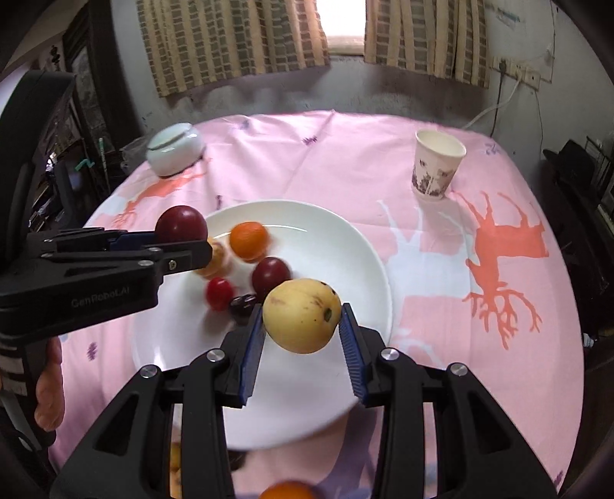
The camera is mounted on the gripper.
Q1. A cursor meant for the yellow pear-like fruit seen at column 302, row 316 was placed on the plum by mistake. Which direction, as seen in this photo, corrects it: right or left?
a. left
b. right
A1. b

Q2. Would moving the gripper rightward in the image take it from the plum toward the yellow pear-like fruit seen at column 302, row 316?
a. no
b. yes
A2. b

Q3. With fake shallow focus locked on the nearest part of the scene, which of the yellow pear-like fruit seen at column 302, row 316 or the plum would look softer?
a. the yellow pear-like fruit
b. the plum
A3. b

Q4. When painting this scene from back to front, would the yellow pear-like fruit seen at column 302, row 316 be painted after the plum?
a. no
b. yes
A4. b

